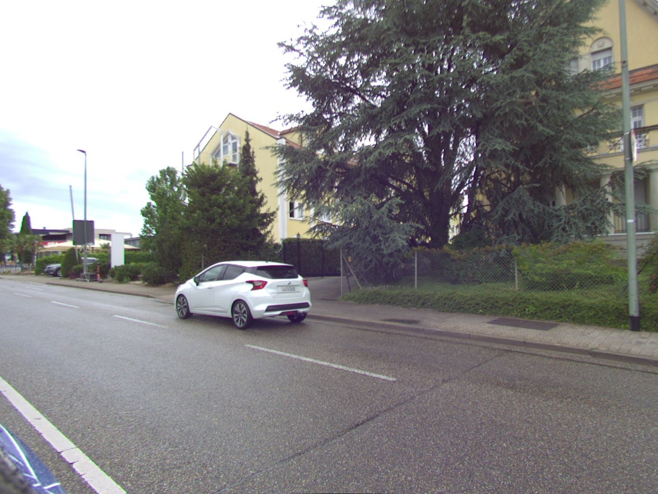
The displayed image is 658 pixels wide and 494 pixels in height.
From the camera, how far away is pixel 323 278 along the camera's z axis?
27.8 feet

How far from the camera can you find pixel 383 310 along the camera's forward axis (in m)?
11.0

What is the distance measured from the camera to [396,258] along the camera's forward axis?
40.7ft

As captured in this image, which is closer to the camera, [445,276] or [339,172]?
[339,172]

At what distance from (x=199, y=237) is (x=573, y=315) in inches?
602

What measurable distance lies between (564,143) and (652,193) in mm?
10903

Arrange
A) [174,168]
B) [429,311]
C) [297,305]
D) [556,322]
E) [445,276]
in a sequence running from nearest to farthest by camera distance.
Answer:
1. [297,305]
2. [556,322]
3. [429,311]
4. [445,276]
5. [174,168]

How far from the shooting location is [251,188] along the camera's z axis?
74.4 ft

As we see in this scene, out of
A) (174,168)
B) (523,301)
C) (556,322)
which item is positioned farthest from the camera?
(174,168)

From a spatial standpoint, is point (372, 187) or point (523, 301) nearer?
point (523, 301)

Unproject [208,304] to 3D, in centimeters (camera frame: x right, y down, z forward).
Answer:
(-276, 129, 952)

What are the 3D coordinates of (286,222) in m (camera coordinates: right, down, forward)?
(-3.50, -1.96, 34.02)

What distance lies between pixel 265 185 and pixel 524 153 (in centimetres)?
2626

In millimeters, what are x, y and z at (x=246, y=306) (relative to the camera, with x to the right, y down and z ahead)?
(-1704, 1195, 8550)

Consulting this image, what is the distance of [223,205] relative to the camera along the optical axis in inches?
774

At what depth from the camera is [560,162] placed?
11.9 meters

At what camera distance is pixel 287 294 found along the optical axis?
25.9ft

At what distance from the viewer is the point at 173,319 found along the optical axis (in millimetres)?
10702

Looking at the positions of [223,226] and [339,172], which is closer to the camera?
[339,172]

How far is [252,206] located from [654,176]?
57.9 ft

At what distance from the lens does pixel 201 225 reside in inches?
721

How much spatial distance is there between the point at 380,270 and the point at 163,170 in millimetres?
39470

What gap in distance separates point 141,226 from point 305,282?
142 feet
